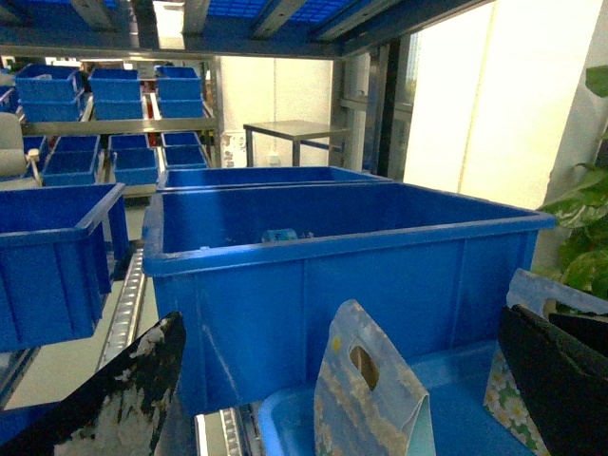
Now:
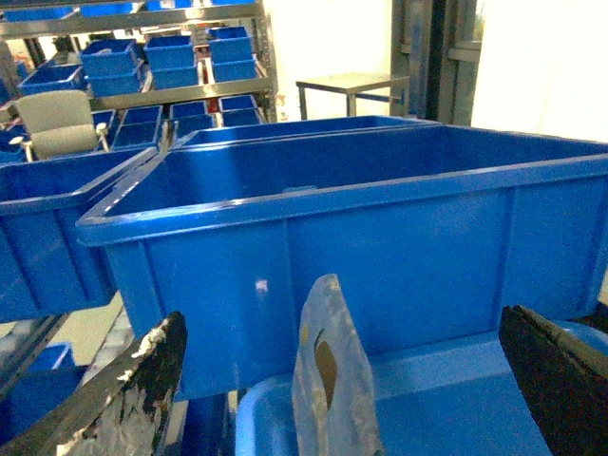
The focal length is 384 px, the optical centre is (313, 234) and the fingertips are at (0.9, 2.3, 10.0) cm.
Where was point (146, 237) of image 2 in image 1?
[200, 271]
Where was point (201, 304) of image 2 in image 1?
[233, 328]
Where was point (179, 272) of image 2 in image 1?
[219, 301]
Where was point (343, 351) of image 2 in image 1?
[380, 349]
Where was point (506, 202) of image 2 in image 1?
[458, 249]
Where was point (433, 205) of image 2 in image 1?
[409, 251]
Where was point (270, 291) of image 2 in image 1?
[287, 317]
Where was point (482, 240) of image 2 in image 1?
[441, 278]
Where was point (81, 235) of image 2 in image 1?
[149, 267]
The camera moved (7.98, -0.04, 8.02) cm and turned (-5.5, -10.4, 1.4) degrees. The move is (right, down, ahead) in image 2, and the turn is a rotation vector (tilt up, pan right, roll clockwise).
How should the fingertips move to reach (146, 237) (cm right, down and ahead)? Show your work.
Match in image 1: (200, 271)
Lens distortion: small
Without the rotation = (200, 271) rotated by (5.5, 10.4, -1.4) degrees = (273, 235)
Shift in x = 273 − 146 = 127 px
Pixels from centre = 273 − 313 = -40 px
Depth = (focal length × move right − pixels from centre × move ahead) / shift = (384 × 7.98 − (-40) × 8.02) / 127 = (3064.32 − (-320.8)) / 127 = 3385.12 / 127 = 26.7 cm
Right of the camera ≈ -11.7 cm
Down from the camera ≈ 0.3 cm
From the fingertips = (right, down, depth) − fingertips = (-11.7, 0.3, 26.7) − (0.9, 2.3, 10.0) = (-12.6, -2.0, 16.7) cm
Between the fingers? no
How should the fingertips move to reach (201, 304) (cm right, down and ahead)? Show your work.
Match in image 1: (233, 328)
Lens distortion: small
Without the rotation = (233, 328) rotated by (5.5, 10.4, -1.4) degrees = (306, 289)
Shift in x = 306 − 201 = 105 px
Pixels from centre = 306 − 313 = -7 px
Depth = (focal length × move right − pixels from centre × move ahead) / shift = (384 × 7.98 − (-7) × 8.02) / 105 = (3064.32 − (-56.14)) / 105 = 3120.46 / 105 = 29.7 cm
Right of the camera = (x − centre x) × depth / focal length = (201 − 313) × 29.7 / 384 = -8.7 cm
Down from the camera = (y − centre y) × depth / focal length = (304 − 234) × 29.7 / 384 = 5.4 cm
From the fingertips = (right, down, depth) − fingertips = (-8.7, 5.4, 29.7) − (0.9, 2.3, 10.0) = (-9.6, 3.1, 19.7) cm
Between the fingers? no
